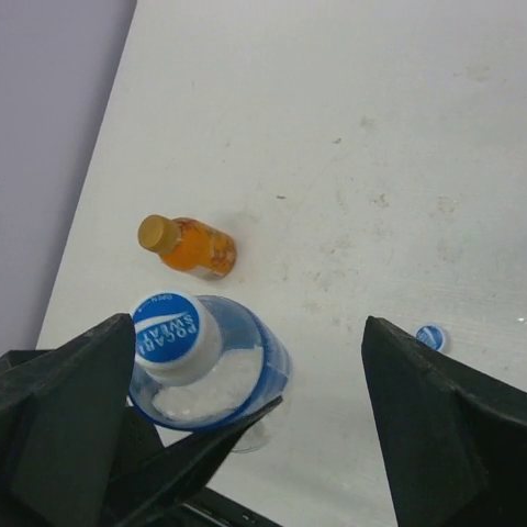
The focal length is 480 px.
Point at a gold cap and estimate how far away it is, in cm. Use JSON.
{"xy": [158, 231], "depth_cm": 50.7}
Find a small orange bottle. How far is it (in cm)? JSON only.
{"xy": [197, 249], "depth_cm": 53.8}
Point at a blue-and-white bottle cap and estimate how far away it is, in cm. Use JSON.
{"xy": [177, 345], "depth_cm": 16.0}
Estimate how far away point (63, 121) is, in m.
0.777
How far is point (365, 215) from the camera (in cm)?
51.5
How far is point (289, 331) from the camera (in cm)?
53.0
